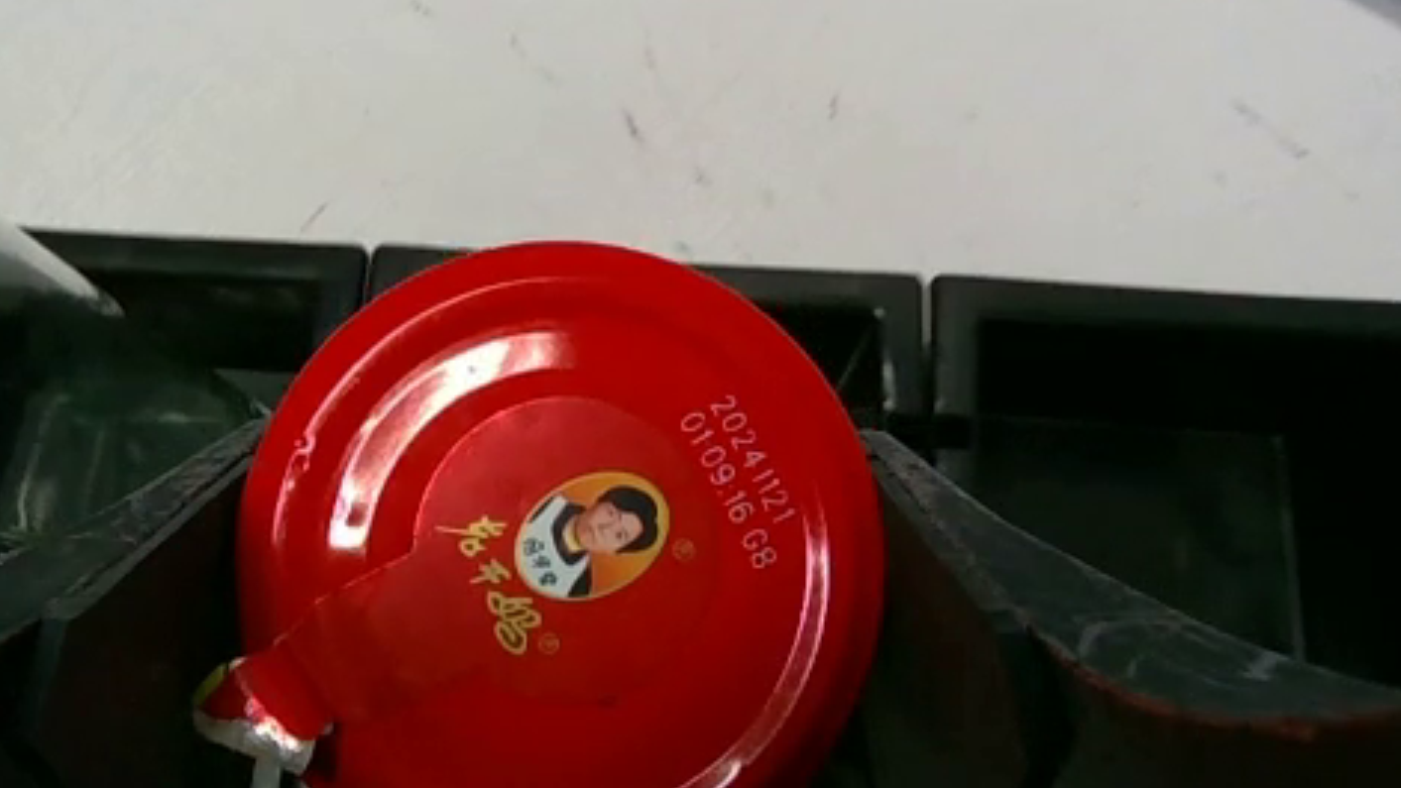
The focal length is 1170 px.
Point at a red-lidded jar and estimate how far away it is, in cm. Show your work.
Location: (563, 551)
Edges: (269, 429), (846, 717)
Span in the image = sqrt((846 - 269)^2 + (717 - 429)^2) = 645 px
Physical span ≈ 6.2 cm
Depth = focal length * physical span / span in the image = 1170 * 6.2 / 645 = 11.2 cm
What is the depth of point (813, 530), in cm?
11.1
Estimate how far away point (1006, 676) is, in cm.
8.4
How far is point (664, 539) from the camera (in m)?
0.111
